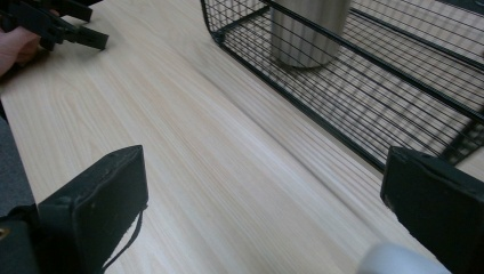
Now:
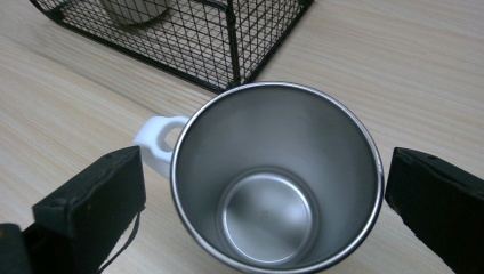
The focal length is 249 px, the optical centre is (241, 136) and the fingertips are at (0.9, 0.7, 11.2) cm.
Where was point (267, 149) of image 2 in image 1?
out of view
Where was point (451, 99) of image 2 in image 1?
out of view
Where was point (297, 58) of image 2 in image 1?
out of view
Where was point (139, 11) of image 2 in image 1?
[308, 56]
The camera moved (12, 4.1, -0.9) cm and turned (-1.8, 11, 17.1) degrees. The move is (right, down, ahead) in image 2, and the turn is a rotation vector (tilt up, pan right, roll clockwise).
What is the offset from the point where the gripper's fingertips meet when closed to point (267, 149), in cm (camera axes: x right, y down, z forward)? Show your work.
Match in image 1: out of view, so can't triangulate
Estimated depth: about 12.2 cm
Right of the camera = (x - centre x) * depth / focal length = (267 - 241) * 12.2 / 249 = 1.3 cm
Down from the camera = (y - centre y) * depth / focal length = (149 - 136) * 12.2 / 249 = 0.6 cm
Offset = (right, down, depth) - fingertips = (1.3, 0.6, 12.2) - (0.9, 0.7, 11.2) = (0.4, -0.1, 1.0) cm
Is that point where the fingertips would close? maybe
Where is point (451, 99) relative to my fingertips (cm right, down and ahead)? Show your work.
Match in image 1: out of view, so can't triangulate
Estimated depth: about 23.5 cm
Right of the camera: about 20.0 cm
Down from the camera: about -3.5 cm
Offset = (right, down, depth) - fingertips = (20.0, -3.5, 23.5) - (0.9, 0.7, 11.2) = (19.1, -4.2, 12.3) cm
Is that point where the fingertips would close? no
